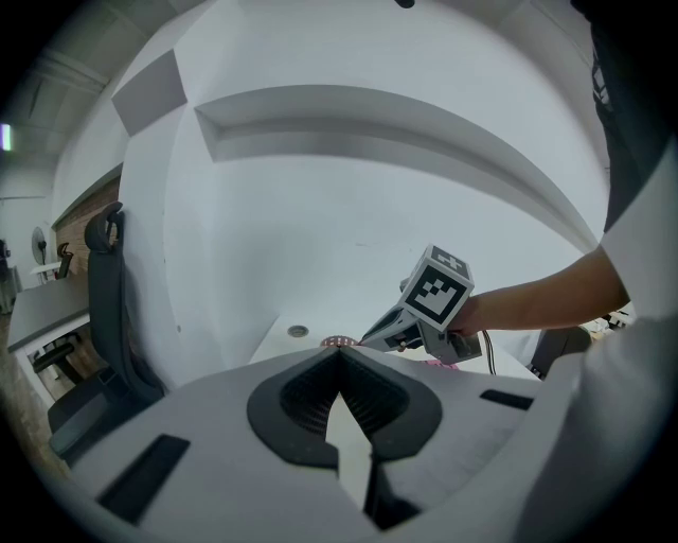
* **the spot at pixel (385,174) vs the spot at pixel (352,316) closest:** spot at pixel (385,174)
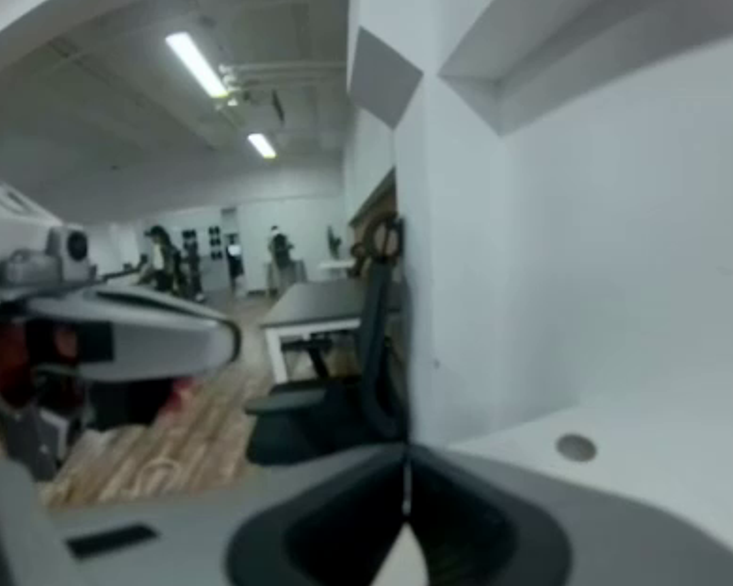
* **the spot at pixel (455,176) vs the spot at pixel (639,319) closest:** spot at pixel (639,319)
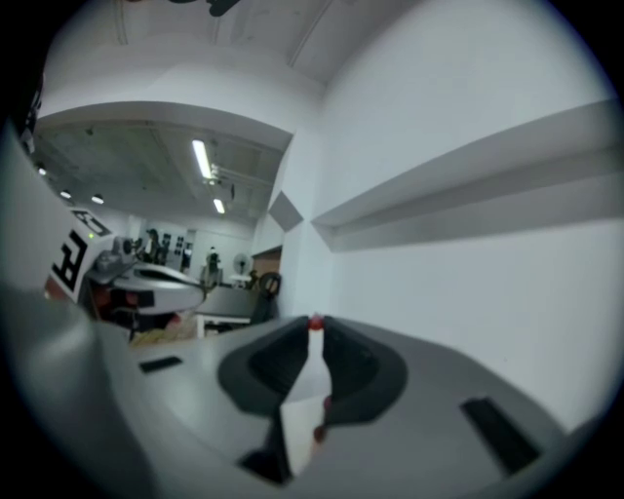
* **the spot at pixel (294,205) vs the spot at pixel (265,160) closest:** spot at pixel (294,205)
